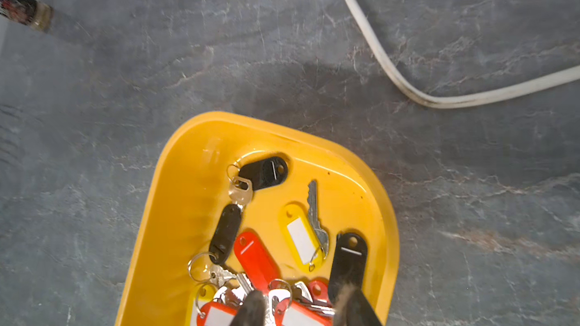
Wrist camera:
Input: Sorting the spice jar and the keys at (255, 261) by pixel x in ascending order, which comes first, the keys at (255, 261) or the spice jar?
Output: the spice jar
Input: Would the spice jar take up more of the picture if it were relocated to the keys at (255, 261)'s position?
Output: yes
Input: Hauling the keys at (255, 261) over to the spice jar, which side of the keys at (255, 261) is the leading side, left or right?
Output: left
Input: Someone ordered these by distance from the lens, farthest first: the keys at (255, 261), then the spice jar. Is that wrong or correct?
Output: wrong
